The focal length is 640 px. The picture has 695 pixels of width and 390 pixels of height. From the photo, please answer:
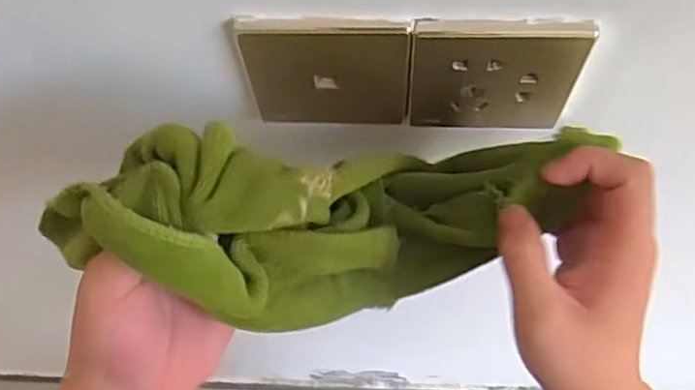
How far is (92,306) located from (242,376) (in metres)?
1.065

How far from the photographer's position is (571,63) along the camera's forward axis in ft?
1.042

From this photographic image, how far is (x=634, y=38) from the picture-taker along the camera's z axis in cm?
211.4

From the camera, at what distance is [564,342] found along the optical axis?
0.937 ft

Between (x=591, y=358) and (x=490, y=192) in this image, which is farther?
(x=490, y=192)

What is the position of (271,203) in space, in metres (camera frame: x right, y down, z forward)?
(-0.033, 0.004, 0.281)

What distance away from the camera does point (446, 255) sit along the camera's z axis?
35.7cm

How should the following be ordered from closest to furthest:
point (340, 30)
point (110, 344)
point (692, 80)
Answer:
point (110, 344)
point (340, 30)
point (692, 80)

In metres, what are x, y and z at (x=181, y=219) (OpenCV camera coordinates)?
(-0.070, 0.010, 0.269)

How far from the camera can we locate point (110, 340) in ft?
0.896

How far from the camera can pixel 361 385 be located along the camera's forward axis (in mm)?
1269

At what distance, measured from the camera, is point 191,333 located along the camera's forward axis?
302mm

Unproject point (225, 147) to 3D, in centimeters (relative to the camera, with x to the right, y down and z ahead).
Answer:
(-5.4, -2.1, 28.1)

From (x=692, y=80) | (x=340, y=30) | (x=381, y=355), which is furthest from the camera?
(x=692, y=80)

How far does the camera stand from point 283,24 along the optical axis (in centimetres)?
30.7

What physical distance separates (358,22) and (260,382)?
1.103 meters

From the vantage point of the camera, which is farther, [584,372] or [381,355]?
[381,355]

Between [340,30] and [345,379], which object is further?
[345,379]

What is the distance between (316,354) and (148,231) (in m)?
1.038

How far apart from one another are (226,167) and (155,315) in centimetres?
7.6

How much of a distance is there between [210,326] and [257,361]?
1009 millimetres

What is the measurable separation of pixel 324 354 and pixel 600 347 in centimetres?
100.0

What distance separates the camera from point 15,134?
4.243ft
